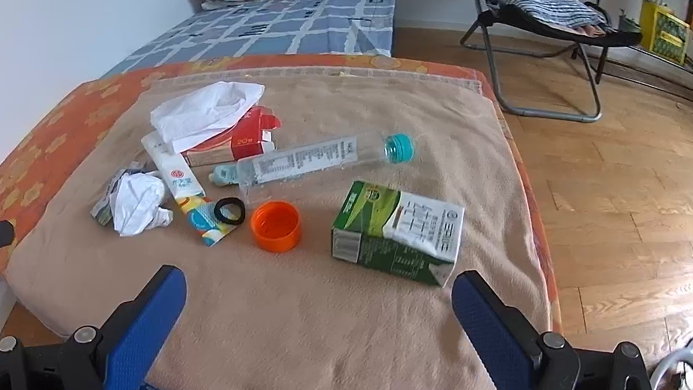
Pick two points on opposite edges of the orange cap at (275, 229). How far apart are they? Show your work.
True span ≈ 5.3 cm
Opposite edges: (275, 200), (275, 253)
Apparent span = 253 - 200 = 53 px
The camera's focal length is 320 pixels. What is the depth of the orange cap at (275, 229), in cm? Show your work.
Distance = focal length × true span / apparent span = 320 × 5.3 / 53 = 32.0 cm
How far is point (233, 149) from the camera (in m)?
0.39
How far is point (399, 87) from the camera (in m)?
0.49
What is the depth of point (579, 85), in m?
1.12
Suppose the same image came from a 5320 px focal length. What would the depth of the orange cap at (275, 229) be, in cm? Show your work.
Distance = focal length × true span / apparent span = 5320 × 5.3 / 53 = 532.0 cm
